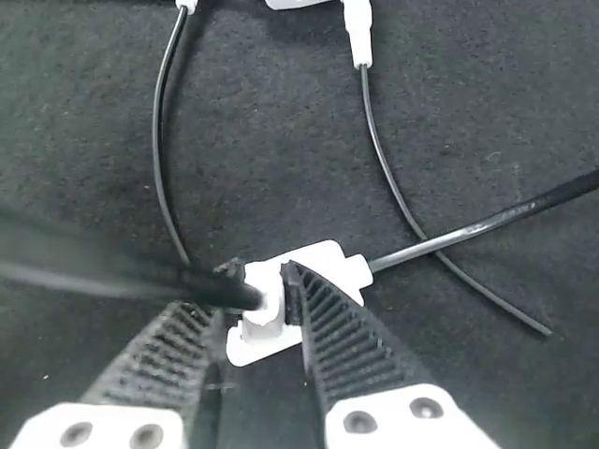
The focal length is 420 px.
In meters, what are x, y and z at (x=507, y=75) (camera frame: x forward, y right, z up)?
(0.177, 0.089, 0.059)

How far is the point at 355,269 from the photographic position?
0.484ft

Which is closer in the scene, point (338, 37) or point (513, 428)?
point (513, 428)

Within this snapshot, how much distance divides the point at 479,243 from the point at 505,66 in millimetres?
77

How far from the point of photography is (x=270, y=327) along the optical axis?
11.9cm

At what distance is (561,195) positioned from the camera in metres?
0.163

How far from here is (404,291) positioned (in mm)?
158

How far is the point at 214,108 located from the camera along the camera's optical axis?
17.8 centimetres

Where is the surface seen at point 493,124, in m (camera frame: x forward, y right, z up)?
(0.172, 0.081, 0.038)

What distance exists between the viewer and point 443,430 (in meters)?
0.072

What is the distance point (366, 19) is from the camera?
6.54 inches

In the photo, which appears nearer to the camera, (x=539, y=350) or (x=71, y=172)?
(x=539, y=350)

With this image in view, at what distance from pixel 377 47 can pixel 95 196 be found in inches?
5.20

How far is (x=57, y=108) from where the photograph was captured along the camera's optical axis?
0.179 m

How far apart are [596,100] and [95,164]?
0.206 m

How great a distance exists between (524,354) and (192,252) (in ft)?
0.417

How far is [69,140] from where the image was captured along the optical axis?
17.6 cm

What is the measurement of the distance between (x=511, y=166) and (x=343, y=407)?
13.1 cm

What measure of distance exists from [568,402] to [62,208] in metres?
0.201

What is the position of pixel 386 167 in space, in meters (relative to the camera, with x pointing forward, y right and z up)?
(0.164, 0.036, 0.020)

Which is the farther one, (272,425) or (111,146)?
(111,146)
